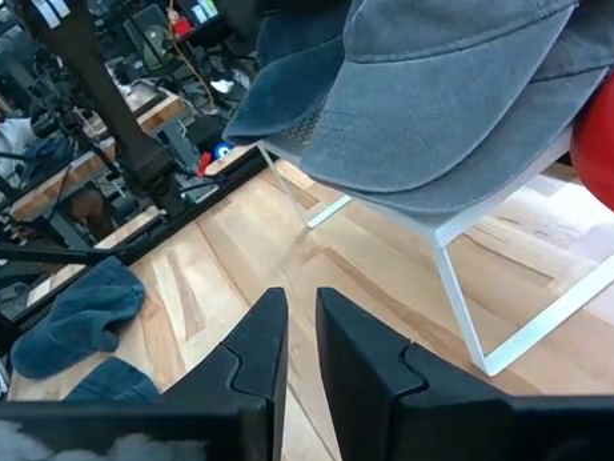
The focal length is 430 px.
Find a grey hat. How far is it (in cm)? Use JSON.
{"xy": [444, 55], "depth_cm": 22.3}
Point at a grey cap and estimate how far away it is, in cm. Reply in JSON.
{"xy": [301, 51], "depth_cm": 34.6}
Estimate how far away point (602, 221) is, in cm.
36.9
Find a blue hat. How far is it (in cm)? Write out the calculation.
Pixel: (100, 301)
Edges: (32, 377), (133, 275)
Size in pixels = sqrt((133 - 32)^2 + (377 - 275)^2) = 144 px
Physical size ≈ 20.9 cm
Depth = focal length * physical size / size in pixels = 430 * 20.9 / 144 = 62.4 cm
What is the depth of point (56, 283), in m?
0.854
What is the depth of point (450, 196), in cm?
21.9
